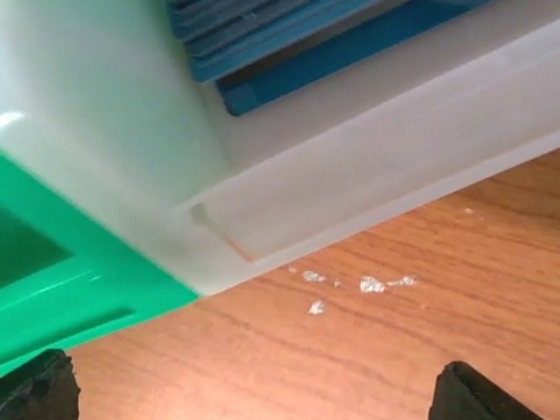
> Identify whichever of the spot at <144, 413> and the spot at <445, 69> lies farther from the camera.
The spot at <144, 413> is further.
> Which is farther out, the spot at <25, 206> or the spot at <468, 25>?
It's the spot at <468, 25>.
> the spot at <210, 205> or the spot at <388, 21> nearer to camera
It looks like the spot at <210, 205> is nearer.
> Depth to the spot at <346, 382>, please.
Estimated at 15.2 centimeters.
